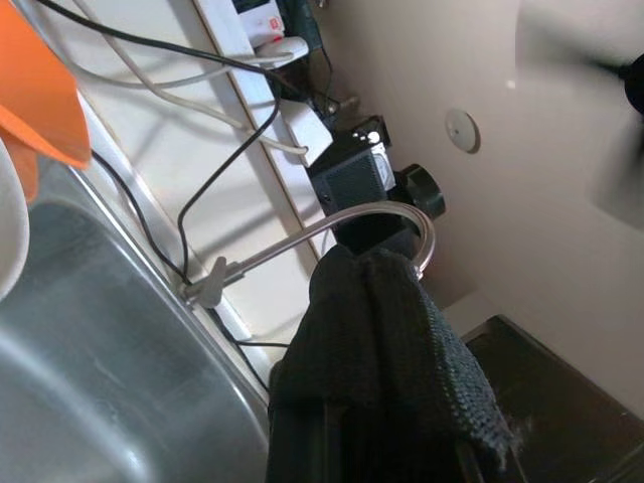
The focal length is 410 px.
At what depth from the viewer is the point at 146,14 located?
1.444 feet

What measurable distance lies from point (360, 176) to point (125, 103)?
394 mm

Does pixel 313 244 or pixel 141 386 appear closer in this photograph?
pixel 141 386

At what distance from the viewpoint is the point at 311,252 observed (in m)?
0.673

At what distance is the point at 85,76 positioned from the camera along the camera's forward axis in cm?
45.3

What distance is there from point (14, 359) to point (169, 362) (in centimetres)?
17.0

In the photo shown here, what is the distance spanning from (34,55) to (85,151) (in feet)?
0.314

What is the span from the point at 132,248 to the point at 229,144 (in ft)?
0.615

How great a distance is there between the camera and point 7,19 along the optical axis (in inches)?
12.15

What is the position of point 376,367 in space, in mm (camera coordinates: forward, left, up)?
(61, -8, -19)

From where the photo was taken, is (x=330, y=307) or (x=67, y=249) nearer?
(x=330, y=307)

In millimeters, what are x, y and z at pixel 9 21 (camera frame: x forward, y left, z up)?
(310, 245, 171)

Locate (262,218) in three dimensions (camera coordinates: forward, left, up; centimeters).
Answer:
(61.7, 9.9, 3.6)

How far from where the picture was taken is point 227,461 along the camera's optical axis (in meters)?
0.579

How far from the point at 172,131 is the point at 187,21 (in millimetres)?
129

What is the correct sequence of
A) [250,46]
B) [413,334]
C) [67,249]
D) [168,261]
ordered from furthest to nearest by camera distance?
1. [168,261]
2. [250,46]
3. [67,249]
4. [413,334]

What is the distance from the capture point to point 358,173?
725 millimetres

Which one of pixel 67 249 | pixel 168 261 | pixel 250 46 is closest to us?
pixel 67 249

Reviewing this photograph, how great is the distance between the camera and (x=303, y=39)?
1.753ft

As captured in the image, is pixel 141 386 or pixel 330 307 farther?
pixel 141 386

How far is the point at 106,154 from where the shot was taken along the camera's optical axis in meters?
0.486

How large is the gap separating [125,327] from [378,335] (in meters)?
0.504

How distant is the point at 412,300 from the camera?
2.77 inches
